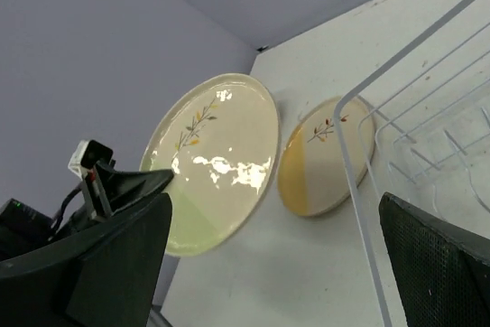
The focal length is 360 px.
Question: From the wrist camera's view, toward which side should the cream plate at (217, 136) be moved to get in line with the gripper? Answer in JSON.
Answer: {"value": "right"}

Question: left or right: gripper position relative to the dish rack at (466, 135) in the image? Answer in JSON.
Answer: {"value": "left"}

